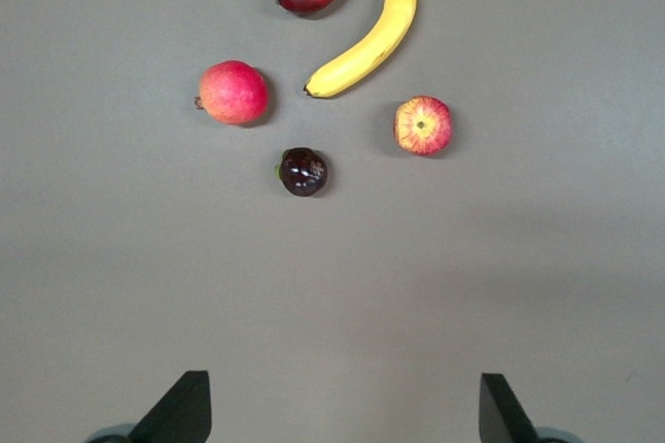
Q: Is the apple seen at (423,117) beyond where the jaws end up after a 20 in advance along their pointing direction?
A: No.
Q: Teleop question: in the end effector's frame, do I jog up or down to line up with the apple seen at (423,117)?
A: Up.
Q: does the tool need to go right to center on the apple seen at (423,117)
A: Yes.
